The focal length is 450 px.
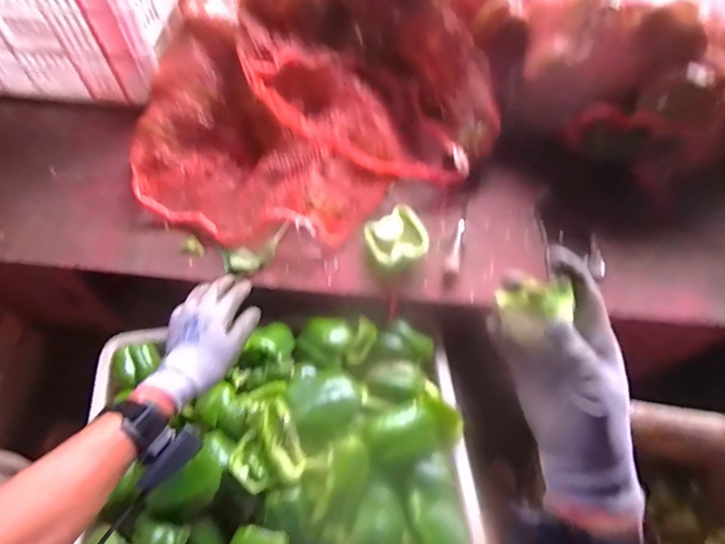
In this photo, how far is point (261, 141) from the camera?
0.76 metres

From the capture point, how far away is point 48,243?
0.70 meters

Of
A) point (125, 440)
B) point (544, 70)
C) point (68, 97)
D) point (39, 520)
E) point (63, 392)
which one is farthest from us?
point (63, 392)

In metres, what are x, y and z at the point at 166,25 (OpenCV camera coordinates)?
(-0.349, -0.439, 0.809)

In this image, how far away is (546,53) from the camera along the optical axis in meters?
0.69

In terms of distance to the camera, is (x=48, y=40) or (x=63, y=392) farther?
(x=63, y=392)

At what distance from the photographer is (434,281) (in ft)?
2.23

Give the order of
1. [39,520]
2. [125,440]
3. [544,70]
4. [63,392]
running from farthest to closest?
1. [63,392]
2. [544,70]
3. [125,440]
4. [39,520]

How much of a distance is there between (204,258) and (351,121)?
318 millimetres

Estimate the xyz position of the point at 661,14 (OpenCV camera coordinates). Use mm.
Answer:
(386, -332, 588)

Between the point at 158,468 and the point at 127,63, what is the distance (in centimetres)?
67.4

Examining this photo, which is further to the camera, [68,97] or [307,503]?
[68,97]

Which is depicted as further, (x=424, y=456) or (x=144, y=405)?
(x=424, y=456)

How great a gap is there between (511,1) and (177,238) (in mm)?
644

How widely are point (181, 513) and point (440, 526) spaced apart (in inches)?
12.28

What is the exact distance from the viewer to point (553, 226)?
72.9 cm

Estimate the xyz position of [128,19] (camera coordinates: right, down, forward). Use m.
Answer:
(-0.371, -0.399, 0.720)

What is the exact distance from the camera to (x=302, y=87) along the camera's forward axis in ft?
2.35

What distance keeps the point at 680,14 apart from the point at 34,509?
0.86 m

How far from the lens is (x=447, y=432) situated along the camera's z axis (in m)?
0.61

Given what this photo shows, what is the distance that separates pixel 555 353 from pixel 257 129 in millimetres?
622

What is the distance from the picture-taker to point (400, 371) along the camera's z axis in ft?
2.08

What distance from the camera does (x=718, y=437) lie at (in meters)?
0.68
